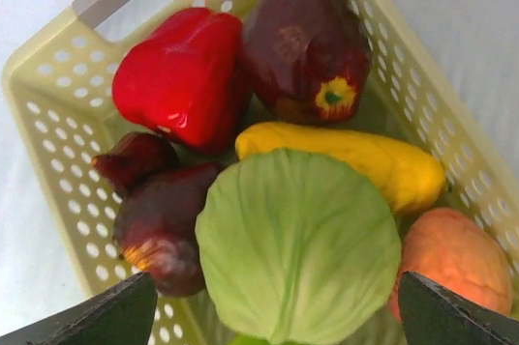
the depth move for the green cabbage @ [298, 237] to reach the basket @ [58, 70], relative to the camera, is farther
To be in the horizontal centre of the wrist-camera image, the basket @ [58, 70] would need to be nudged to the right.
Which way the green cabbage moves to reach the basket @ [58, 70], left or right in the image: left.
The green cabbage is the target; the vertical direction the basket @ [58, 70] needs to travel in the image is down.
